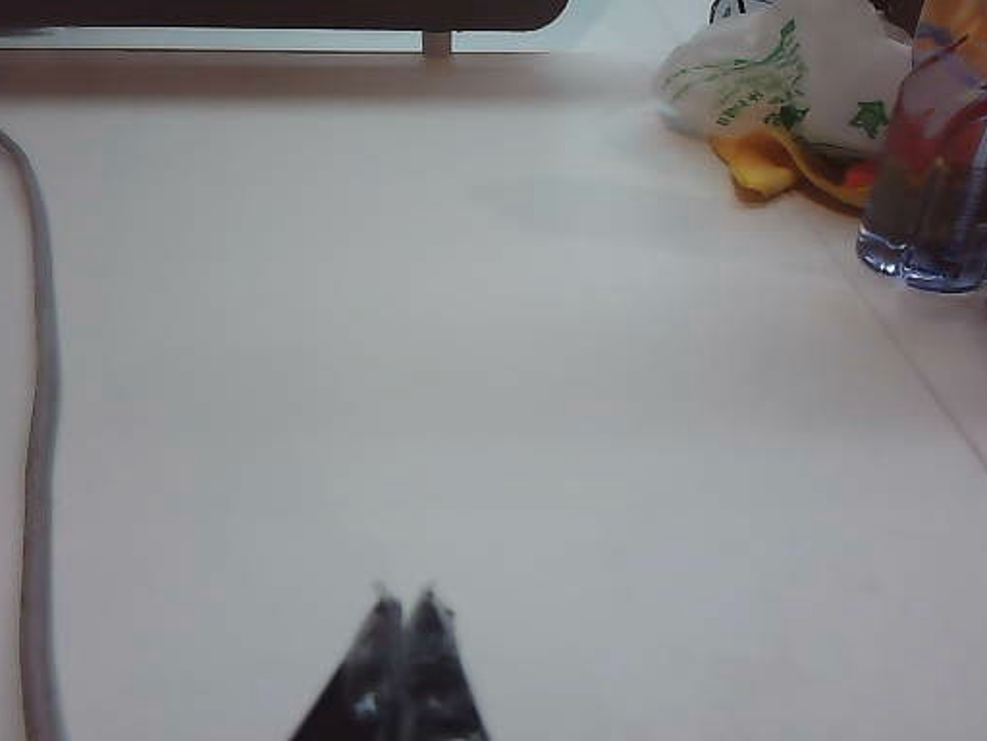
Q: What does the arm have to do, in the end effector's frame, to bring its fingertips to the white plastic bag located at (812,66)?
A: right 0.167 m; down 0.060 m; forward 0.373 m
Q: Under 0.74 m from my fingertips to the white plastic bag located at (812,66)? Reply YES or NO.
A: YES
